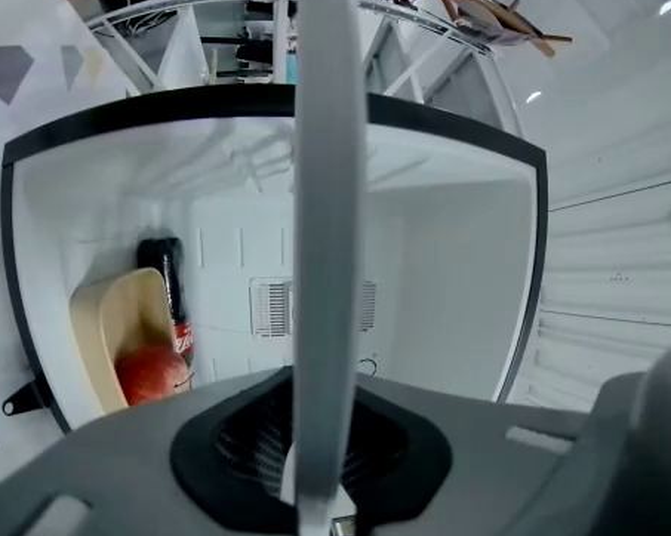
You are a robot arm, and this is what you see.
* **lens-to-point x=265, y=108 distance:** 3.9 inches.
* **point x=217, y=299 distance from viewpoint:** 11.9 inches.
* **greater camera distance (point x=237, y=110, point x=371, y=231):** Point x=371, y=231.
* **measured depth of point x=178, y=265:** 10.0 inches.
